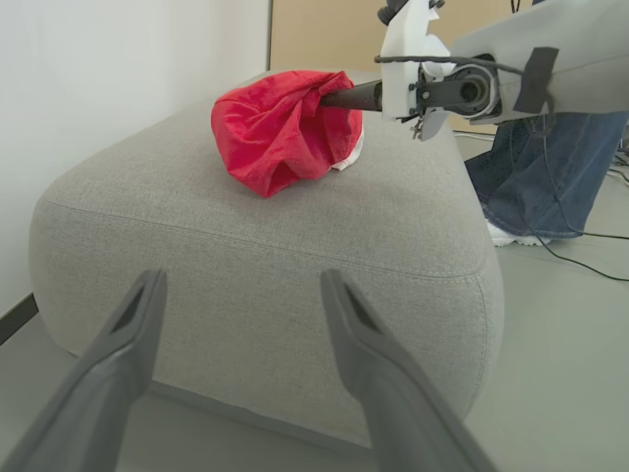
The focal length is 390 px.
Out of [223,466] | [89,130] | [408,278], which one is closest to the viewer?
[408,278]

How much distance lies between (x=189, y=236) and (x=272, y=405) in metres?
0.202

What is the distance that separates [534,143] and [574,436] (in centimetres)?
61.2

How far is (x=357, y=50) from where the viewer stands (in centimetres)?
149.1

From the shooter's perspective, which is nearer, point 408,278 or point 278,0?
point 408,278

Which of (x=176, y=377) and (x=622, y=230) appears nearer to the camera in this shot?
(x=176, y=377)

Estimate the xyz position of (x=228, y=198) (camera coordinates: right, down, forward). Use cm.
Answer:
(-9.0, -3.8, 39.6)

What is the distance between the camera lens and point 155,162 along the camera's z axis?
0.442 m

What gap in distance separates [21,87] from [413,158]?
0.613m

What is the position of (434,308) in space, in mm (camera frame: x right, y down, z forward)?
(102, 63, 361)

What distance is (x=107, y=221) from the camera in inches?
15.12

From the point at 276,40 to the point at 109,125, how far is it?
96.4 cm

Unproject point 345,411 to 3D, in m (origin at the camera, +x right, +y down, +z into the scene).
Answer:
(0.030, 0.174, 0.399)

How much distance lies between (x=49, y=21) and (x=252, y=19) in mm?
1033

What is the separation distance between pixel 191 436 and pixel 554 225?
950 millimetres

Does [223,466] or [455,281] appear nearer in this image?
[455,281]

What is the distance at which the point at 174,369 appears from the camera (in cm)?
42.1

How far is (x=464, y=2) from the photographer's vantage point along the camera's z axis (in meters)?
1.342

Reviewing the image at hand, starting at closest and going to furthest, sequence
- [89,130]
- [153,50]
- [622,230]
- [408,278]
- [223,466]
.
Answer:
1. [408,278]
2. [223,466]
3. [89,130]
4. [153,50]
5. [622,230]

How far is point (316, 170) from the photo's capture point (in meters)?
0.394

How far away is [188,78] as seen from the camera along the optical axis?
3.555 ft

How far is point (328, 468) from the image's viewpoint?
523 mm

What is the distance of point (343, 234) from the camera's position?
1.234 ft
